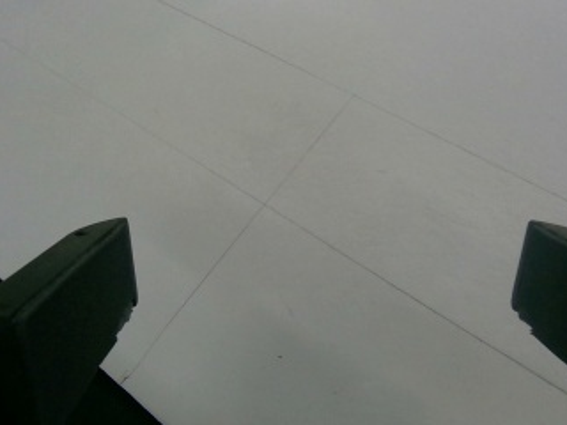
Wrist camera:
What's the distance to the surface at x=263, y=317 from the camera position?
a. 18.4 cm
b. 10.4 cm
a. 18.4 cm
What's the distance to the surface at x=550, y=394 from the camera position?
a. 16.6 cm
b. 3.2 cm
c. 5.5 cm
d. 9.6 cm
a. 16.6 cm
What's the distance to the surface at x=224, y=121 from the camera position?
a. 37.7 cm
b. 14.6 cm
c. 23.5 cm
c. 23.5 cm
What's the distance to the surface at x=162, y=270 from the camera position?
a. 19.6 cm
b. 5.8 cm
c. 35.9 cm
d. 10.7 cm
a. 19.6 cm
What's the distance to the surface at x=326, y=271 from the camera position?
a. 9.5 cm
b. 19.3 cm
b. 19.3 cm
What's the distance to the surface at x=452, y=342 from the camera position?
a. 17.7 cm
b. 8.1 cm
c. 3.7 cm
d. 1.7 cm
a. 17.7 cm
